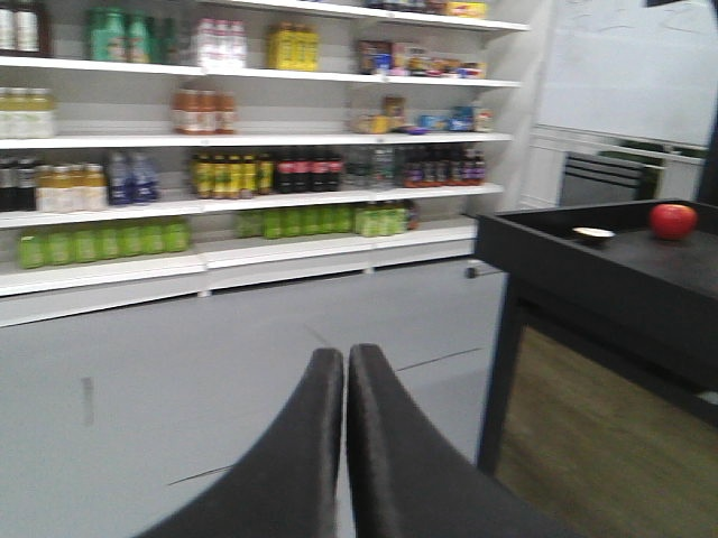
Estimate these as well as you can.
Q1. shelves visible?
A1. Yes

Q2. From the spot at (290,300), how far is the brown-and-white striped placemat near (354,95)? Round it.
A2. This photo doesn't show any brown-and-white striped placemat.

